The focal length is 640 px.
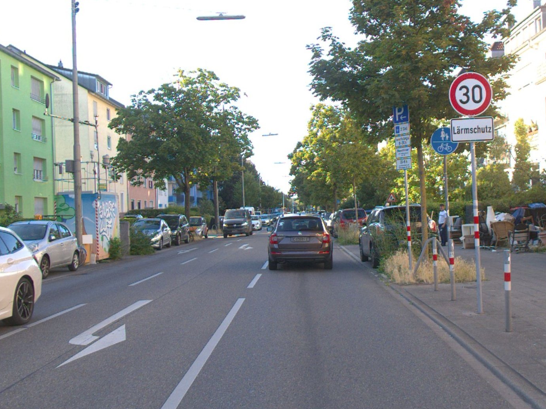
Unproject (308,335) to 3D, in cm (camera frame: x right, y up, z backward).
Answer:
(43, -151, -768)

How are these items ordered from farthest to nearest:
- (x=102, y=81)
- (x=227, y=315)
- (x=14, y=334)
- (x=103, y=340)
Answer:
1. (x=102, y=81)
2. (x=227, y=315)
3. (x=14, y=334)
4. (x=103, y=340)

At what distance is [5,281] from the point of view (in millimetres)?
8693

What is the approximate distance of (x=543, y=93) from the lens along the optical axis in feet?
106

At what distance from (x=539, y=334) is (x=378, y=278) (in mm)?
7250

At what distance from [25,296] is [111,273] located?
9359 mm

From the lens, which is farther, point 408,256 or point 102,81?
point 102,81

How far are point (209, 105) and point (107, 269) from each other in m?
23.1

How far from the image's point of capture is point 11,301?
897 centimetres

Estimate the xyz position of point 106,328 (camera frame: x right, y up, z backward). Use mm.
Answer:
(-2204, -1572, -8562)

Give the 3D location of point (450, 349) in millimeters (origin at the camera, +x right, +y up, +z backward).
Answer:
(1891, -1470, -6669)

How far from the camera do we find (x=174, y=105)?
129 feet

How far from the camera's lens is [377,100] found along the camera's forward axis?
1294 centimetres

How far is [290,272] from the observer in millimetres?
16251

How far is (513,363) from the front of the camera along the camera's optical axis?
5916 mm

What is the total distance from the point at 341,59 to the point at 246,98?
2832 centimetres

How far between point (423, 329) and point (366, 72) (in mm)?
7457

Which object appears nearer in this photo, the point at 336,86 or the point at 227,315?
the point at 227,315

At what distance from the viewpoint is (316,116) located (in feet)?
166

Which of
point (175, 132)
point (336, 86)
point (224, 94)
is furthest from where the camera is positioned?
point (224, 94)

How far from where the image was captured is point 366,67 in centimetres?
1371

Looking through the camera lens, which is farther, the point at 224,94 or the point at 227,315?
the point at 224,94

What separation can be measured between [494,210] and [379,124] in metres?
9.67
